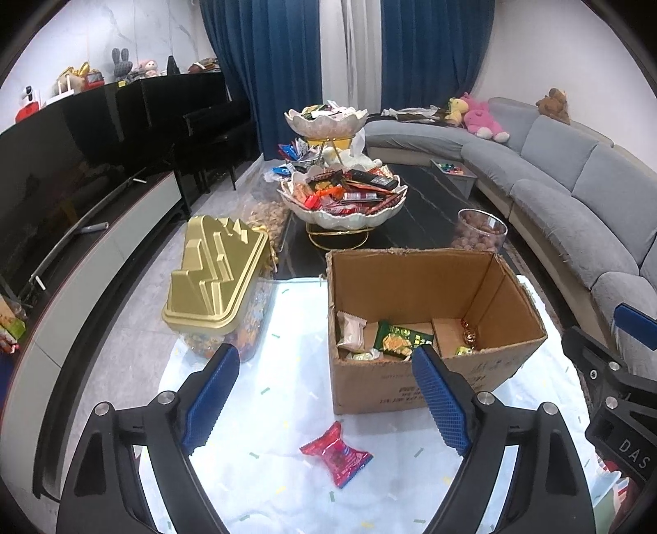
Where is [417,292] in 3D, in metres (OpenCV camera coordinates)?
(0.128, 0.018, 0.334)

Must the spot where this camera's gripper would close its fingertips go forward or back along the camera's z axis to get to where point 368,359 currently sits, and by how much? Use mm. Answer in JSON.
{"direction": "forward", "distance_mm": 196}

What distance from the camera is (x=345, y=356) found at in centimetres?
33.4

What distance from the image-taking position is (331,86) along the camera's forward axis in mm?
1881

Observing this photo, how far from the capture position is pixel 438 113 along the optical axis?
170.1cm

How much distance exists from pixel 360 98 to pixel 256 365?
102.08 inches

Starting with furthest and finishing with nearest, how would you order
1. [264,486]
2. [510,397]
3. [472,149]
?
[472,149] → [510,397] → [264,486]

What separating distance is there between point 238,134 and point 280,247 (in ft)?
5.864

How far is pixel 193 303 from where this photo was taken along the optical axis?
0.938 feet

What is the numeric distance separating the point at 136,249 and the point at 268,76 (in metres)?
2.001

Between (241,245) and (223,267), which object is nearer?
(223,267)

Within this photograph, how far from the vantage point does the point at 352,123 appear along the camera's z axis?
0.466 metres

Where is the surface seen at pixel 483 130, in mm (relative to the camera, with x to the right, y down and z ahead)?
(1343, -1269, 1557)

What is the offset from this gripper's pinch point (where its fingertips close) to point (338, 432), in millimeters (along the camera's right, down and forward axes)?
(15, 140, 120)

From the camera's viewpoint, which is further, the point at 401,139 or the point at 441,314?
the point at 401,139

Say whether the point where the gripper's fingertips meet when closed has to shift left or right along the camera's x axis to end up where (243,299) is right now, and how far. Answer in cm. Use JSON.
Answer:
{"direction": "left", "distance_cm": 10.8}

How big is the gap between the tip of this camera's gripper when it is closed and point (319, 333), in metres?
0.263

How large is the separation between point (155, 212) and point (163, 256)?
10.42 inches

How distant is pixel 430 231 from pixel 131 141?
183.1 centimetres

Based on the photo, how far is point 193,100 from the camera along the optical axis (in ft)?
5.027

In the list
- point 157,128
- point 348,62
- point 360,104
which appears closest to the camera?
point 157,128

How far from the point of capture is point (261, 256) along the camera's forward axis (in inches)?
15.32

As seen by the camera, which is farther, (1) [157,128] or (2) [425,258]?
(1) [157,128]

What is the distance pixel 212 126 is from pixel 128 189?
76.1 centimetres

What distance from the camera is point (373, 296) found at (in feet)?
1.117

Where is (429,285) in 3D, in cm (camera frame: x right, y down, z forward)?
(14.2, 0.8, 32.5)

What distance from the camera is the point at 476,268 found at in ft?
0.997
